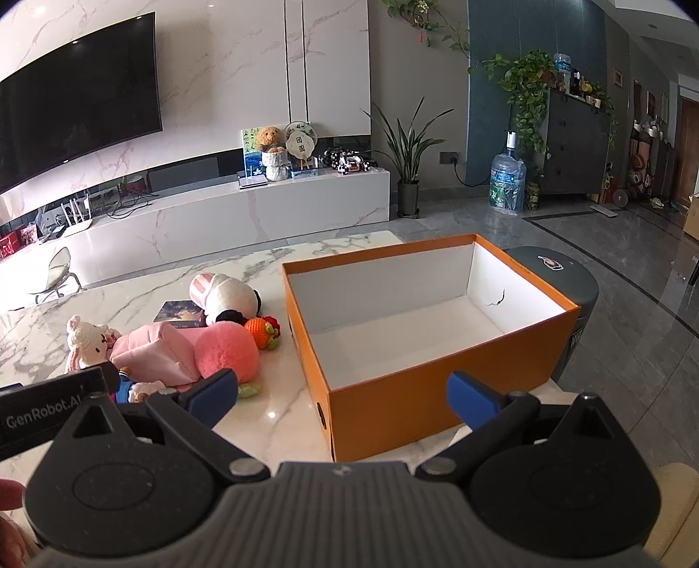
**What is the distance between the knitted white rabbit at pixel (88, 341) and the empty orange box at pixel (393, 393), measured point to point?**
36.9 cm

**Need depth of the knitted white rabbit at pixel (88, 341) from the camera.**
31.8 cm

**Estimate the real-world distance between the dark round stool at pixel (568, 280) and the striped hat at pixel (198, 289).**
69.4 cm

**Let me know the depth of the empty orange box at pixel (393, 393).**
25.6 cm

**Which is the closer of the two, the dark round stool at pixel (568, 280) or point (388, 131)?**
the dark round stool at pixel (568, 280)

